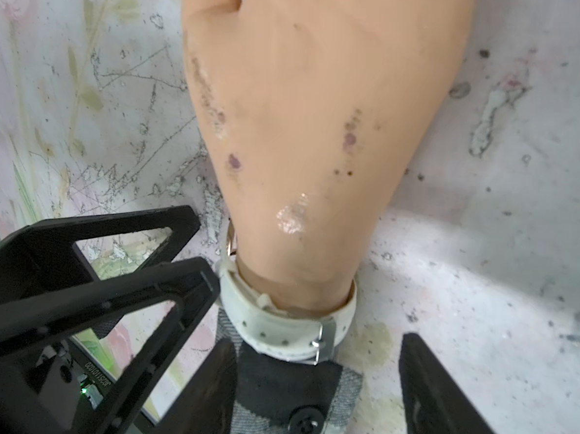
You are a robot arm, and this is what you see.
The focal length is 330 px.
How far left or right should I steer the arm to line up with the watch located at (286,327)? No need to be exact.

10 mm left

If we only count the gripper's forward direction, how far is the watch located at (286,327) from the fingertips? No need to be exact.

12 mm

